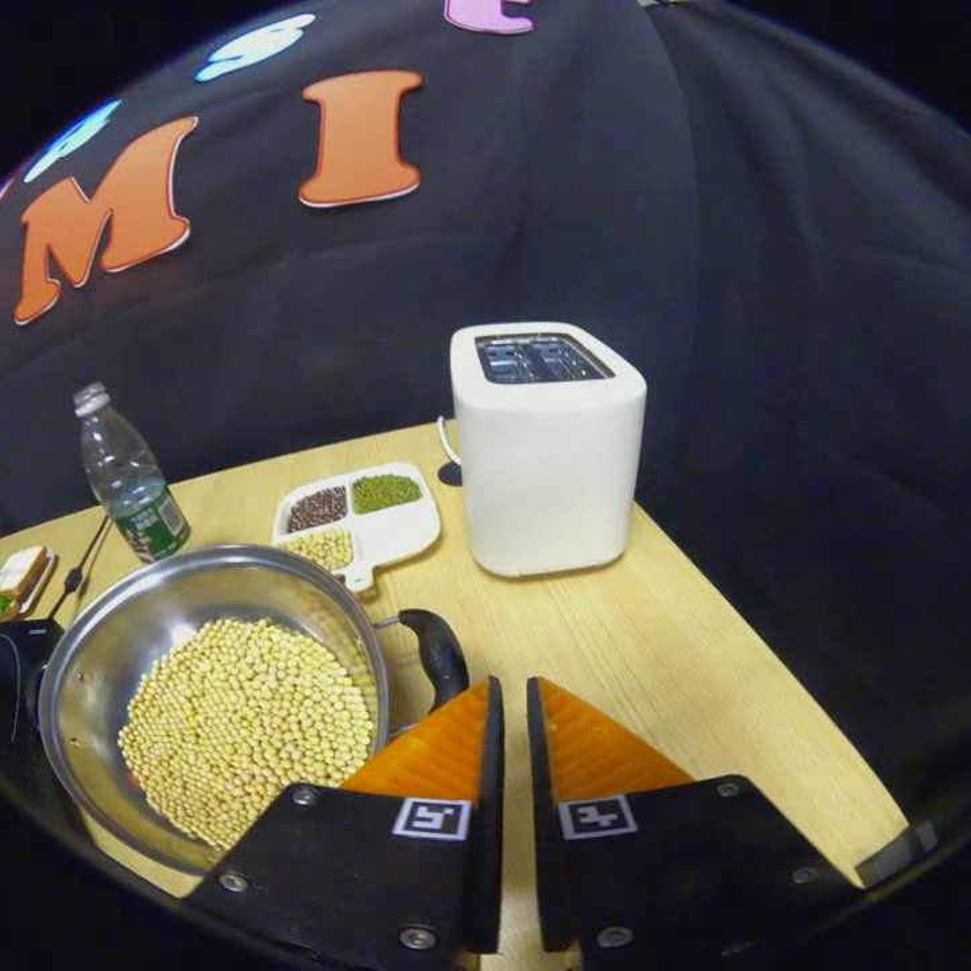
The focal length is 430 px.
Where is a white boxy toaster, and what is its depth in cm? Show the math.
Pixel: (544, 386)
Edge pixels: (460, 453), (640, 438)
Apparent size = √((640 - 460)² + (453 - 438)²) = 181 px
Physical size ≈ 10.8 cm
Depth = focal length · physical size / apparent size = 430 · 10.8 / 181 = 25.7 cm
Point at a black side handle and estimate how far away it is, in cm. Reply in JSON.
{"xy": [436, 645], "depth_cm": 18.2}
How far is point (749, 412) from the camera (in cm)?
56.6
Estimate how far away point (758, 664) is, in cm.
22.4
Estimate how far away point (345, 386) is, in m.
0.564
